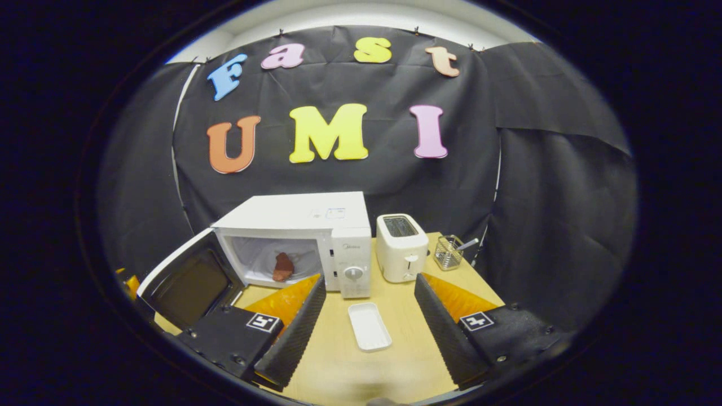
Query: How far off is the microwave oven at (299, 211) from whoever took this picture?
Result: about 45.7 centimetres
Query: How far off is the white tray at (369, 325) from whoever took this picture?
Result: about 34.2 centimetres
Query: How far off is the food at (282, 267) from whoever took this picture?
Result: about 48.7 centimetres
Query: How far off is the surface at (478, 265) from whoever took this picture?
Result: about 101.4 centimetres
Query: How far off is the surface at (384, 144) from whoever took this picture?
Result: about 77.1 centimetres
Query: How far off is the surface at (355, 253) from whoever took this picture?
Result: about 36.5 centimetres
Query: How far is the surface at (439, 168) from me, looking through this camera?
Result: about 81.2 centimetres
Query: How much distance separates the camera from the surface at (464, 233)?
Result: about 94.7 centimetres
